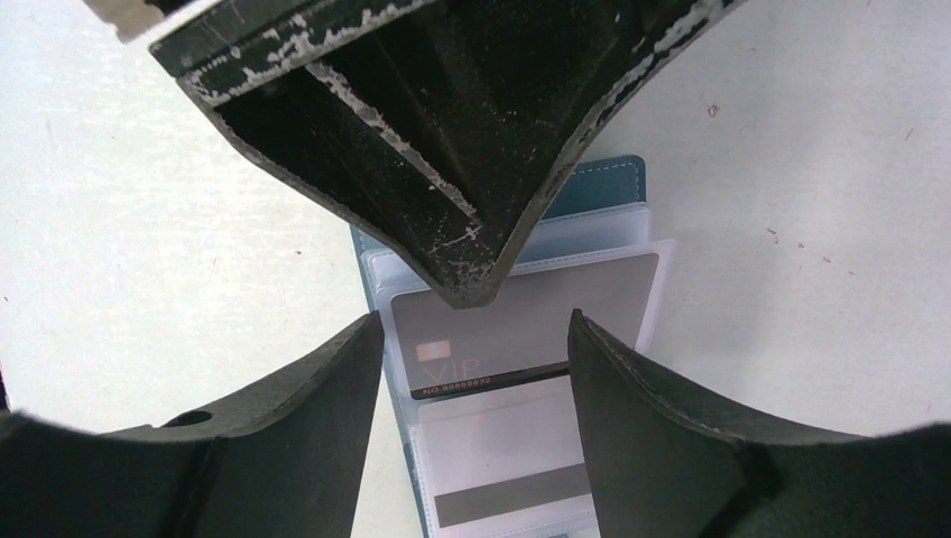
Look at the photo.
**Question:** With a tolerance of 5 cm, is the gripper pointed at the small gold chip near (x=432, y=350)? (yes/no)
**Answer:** Yes

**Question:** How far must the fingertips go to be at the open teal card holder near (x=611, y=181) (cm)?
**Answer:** Approximately 7.2 cm

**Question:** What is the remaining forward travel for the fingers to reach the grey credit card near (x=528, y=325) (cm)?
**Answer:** Approximately 1.2 cm

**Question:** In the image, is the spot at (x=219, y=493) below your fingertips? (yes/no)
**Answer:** Yes

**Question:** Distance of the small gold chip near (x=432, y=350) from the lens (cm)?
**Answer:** Approximately 16.9 cm

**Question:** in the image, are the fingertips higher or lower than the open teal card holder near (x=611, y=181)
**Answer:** Lower

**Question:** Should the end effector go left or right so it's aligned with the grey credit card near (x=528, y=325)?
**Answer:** Right

